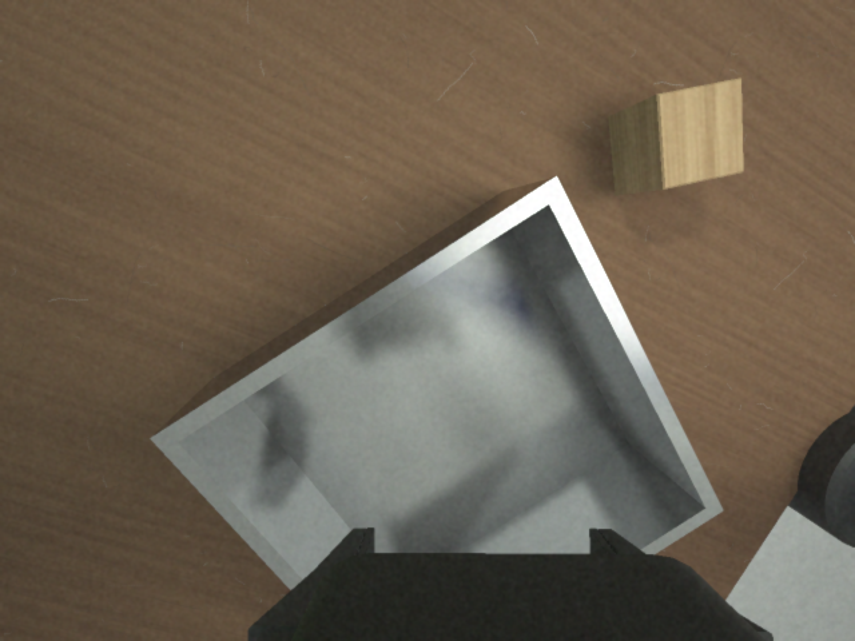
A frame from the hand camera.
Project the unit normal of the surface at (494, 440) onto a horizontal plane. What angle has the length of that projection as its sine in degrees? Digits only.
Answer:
0
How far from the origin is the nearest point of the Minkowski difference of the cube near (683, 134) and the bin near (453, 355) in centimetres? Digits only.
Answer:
4.8
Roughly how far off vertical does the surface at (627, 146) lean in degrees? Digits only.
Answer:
0
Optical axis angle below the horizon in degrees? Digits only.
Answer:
75
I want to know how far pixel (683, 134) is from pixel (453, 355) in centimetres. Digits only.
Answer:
13.9
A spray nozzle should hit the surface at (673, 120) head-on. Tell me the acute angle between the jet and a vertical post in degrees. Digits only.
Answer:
0
